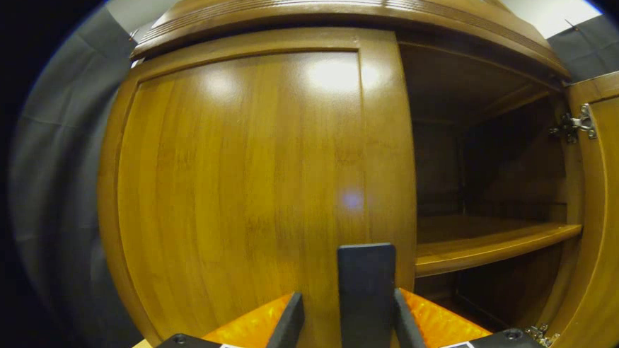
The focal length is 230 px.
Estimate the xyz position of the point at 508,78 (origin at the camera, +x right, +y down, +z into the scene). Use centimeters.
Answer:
(24.0, -14.9, 17.7)

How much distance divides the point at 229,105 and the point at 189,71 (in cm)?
7.0

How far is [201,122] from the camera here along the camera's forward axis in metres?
0.152

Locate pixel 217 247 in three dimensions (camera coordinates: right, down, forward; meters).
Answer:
(-0.065, 0.055, 0.139)

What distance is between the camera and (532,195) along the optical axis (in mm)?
231

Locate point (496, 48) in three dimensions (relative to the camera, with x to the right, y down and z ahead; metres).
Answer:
(0.192, -0.166, 0.144)

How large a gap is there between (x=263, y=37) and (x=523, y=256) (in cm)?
50.4

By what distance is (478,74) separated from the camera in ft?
0.640

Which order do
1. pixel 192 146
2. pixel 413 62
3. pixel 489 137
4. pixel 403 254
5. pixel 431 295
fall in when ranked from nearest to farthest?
pixel 403 254 → pixel 192 146 → pixel 413 62 → pixel 489 137 → pixel 431 295

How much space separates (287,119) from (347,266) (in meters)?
0.111

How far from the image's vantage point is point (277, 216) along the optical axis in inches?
5.48

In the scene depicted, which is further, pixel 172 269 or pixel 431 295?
pixel 431 295

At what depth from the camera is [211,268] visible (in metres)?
0.141

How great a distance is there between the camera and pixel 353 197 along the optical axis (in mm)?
136

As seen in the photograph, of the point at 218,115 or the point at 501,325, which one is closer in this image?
the point at 218,115

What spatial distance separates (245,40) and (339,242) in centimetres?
19.5

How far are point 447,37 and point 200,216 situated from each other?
0.925 feet

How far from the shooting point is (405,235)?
127 millimetres

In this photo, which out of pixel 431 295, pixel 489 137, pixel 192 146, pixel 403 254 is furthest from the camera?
pixel 431 295

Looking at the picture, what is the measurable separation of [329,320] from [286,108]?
0.547ft

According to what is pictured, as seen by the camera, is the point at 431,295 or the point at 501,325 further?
the point at 431,295

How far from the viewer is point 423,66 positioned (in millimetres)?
207

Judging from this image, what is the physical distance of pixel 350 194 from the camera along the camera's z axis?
0.137 metres
